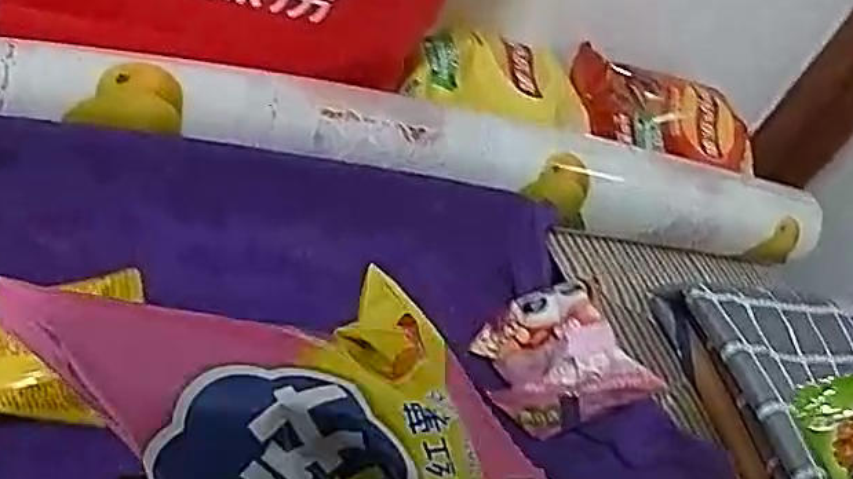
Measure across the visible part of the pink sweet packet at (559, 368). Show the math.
True span ≈ 6.5 cm
Edge pixels: (509, 307), (598, 416)
Span in the image = sqrt((598 - 509)^2 + (416 - 307)^2) = 141 px
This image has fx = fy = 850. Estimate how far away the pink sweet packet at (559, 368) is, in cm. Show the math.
Depth = focal length * true span / span in the image = 850 * 6.5 / 141 = 39.2 cm
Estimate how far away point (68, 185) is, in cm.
35.7
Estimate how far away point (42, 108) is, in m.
0.344
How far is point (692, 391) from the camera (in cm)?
46.8
